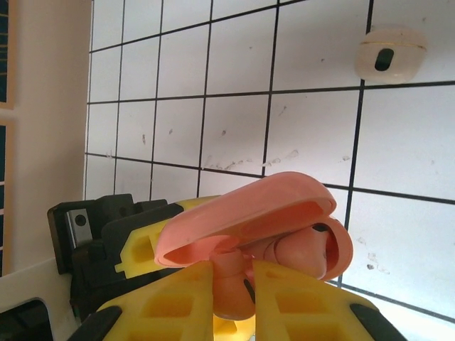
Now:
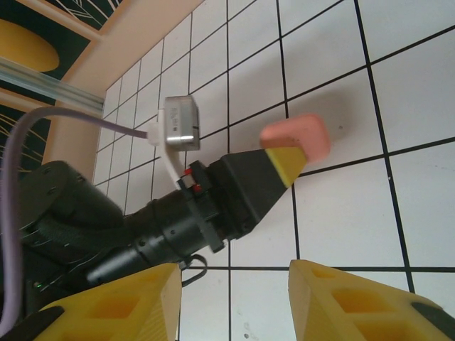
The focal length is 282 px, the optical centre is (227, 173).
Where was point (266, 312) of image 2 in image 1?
[409, 247]
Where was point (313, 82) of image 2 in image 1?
out of view
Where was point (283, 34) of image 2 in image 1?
out of view
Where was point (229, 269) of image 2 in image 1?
[351, 190]
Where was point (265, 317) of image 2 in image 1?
[405, 252]
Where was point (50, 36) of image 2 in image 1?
out of view
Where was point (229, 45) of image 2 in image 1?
out of view
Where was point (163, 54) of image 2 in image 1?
out of view
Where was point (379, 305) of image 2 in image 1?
on the gripper
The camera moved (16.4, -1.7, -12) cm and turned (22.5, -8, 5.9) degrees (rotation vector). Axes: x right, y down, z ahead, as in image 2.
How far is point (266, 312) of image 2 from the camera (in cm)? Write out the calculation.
Same point in image 1: (409, 247)
Lens distortion: small
With the camera's turn undone = (409, 247) rotated by (-22.5, 8, -5.9) degrees = (537, 377)
Disparity in x = 537 − 266 = 271 px
Pixels from centre = 537 − 227 = 310 px
Depth = (focal length × move right − pixels from centre × move ahead) / disparity = (282 × 16.4 − 310 × (-12)) / 271 = (4624.8 − (-3720)) / 271 = 8344.8 / 271 = 30.8 cm
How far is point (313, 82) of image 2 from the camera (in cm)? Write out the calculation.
Same point in image 1: out of view, so can't triangulate
Depth by eye ≈ 33.1 cm
